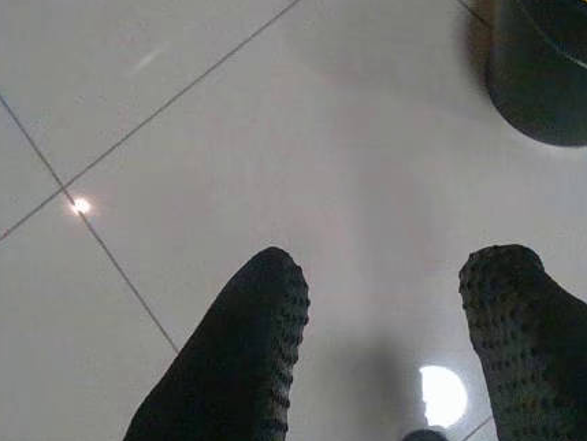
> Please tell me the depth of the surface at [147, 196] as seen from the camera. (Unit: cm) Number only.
72.9
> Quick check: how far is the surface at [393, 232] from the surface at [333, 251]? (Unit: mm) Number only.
75
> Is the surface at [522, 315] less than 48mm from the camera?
no
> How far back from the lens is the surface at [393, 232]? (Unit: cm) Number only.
64.6
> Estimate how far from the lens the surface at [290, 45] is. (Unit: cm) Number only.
74.6
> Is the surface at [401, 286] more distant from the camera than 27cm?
yes
